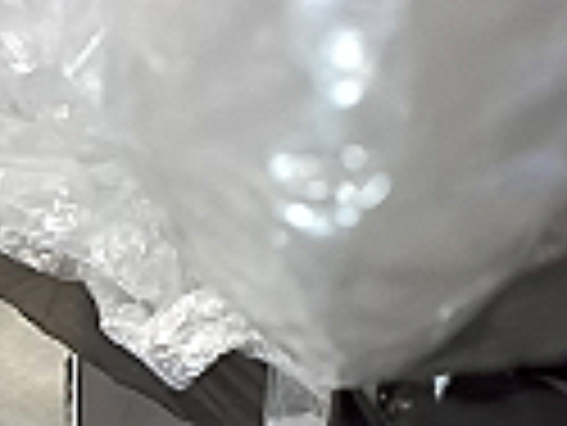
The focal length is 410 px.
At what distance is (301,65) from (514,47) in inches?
1.88

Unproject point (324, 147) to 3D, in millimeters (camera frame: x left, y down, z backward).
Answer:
(-10, -16, -97)

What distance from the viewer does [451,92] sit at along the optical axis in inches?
3.39

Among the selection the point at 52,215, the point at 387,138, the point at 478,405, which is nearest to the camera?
the point at 478,405

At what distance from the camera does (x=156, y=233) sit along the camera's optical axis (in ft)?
0.50

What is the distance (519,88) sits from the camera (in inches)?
3.55

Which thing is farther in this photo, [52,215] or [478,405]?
[52,215]

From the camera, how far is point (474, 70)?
0.09 m

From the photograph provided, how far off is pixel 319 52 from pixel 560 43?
0.05 metres

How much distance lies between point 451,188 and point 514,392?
4.4 cm

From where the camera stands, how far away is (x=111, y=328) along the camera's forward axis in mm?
164

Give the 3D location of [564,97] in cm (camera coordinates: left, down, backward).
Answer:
(-6.3, -2.6, -9.1)

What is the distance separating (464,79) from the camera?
87mm

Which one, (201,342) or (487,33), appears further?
(201,342)

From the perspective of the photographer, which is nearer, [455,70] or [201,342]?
[455,70]

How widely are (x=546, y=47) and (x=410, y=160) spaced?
37 mm

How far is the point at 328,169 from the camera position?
0.331ft

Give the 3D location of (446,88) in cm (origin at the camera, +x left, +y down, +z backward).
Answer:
(-3.4, -2.6, -8.6)

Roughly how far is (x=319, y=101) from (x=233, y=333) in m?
0.10

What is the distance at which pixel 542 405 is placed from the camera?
0.221 ft

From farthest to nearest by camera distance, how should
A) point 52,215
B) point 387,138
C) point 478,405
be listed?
point 52,215, point 387,138, point 478,405

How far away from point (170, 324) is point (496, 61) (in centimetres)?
13.7

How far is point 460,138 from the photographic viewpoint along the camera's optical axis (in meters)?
0.09
